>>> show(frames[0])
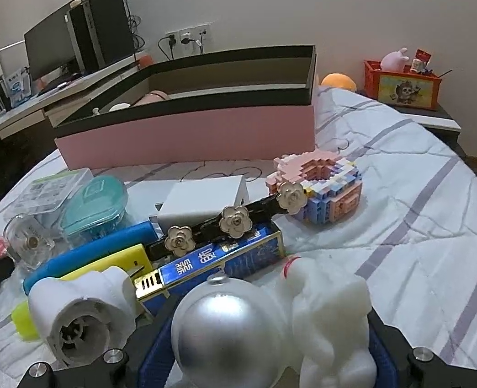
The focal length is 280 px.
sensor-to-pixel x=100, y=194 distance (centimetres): 18.3
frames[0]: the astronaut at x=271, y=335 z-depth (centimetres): 7.7
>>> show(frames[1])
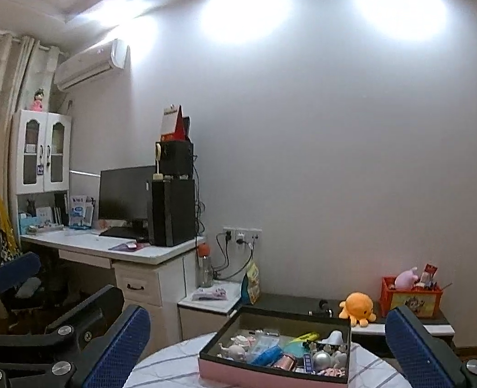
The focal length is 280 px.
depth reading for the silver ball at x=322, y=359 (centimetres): 44.0
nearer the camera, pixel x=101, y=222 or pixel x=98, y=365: pixel x=98, y=365
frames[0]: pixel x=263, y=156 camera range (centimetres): 22.7
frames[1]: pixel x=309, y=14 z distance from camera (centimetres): 152.3
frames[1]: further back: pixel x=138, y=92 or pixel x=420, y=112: pixel x=138, y=92
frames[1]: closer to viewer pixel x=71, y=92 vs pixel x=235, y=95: pixel x=235, y=95
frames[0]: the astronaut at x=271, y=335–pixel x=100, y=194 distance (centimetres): 15.7
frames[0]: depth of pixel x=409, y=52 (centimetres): 104.9
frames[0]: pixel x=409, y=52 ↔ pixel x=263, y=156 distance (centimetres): 131.4
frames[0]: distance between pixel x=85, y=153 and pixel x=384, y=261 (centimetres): 29.4
